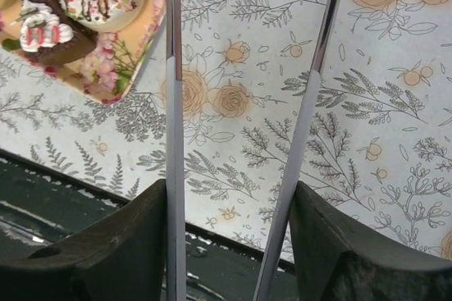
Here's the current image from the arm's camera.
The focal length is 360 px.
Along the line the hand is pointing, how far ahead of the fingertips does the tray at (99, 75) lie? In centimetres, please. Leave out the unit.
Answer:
16
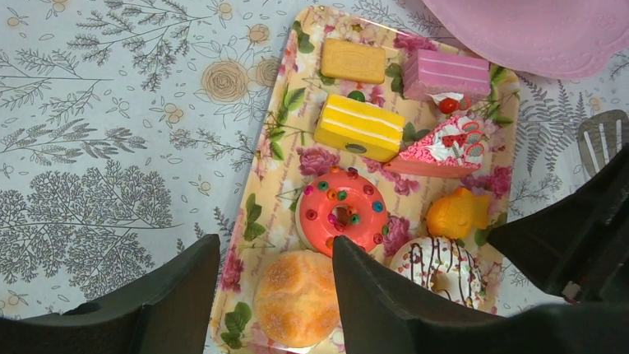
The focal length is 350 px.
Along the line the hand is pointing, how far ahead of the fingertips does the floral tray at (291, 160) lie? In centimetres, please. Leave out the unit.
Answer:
13
